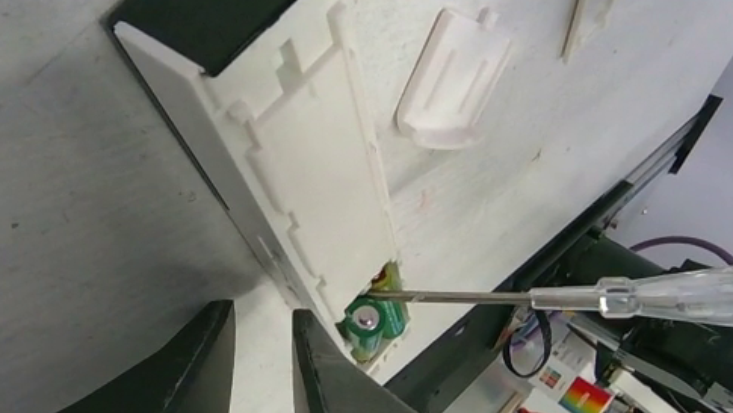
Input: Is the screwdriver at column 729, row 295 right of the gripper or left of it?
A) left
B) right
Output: B
